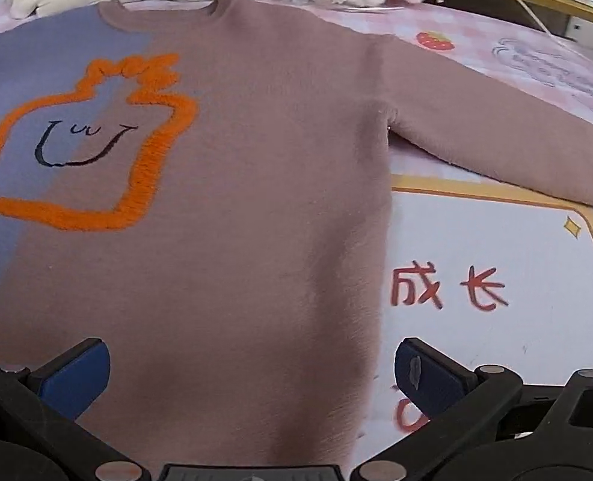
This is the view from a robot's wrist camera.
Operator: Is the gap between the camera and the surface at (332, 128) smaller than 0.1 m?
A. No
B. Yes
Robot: A
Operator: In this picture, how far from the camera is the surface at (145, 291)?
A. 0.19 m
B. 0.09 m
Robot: A
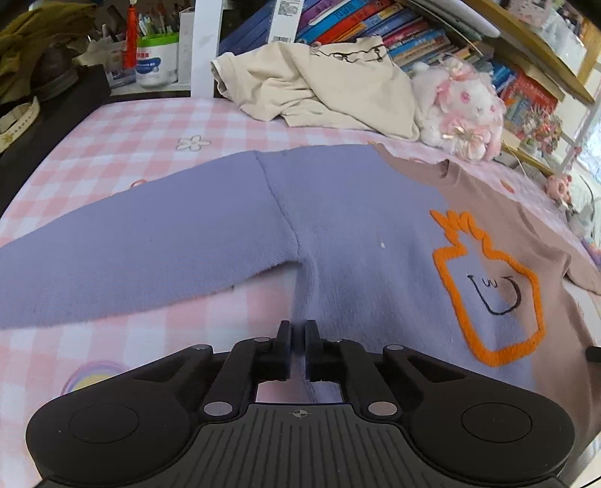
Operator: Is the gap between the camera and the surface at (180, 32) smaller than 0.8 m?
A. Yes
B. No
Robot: A
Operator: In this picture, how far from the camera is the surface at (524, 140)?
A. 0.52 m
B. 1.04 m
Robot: A
